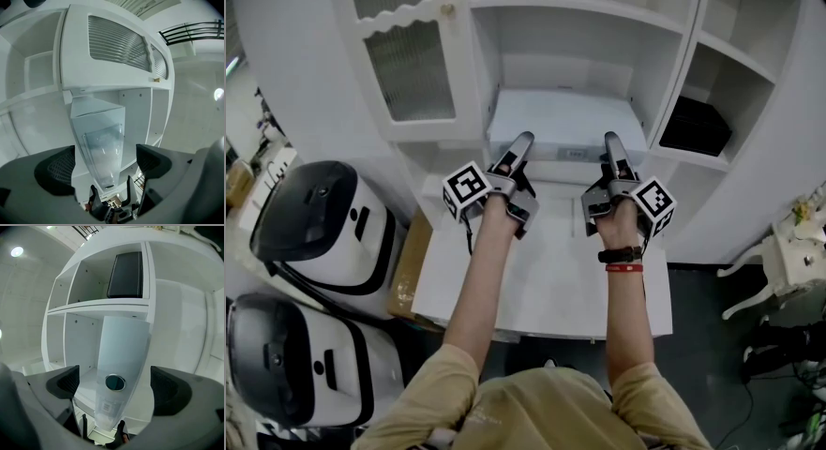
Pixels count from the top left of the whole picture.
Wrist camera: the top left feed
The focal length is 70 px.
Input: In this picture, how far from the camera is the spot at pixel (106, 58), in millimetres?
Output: I'd estimate 131 millimetres.
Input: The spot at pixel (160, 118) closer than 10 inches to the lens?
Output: No
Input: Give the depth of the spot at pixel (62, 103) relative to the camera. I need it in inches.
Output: About 12.0 inches from the camera.
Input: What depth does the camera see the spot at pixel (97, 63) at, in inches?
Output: Its depth is about 4.8 inches.
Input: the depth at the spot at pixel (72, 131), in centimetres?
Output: Close to 35.8 centimetres.
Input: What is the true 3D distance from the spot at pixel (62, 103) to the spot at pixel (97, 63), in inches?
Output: Somewhere around 12.0 inches.
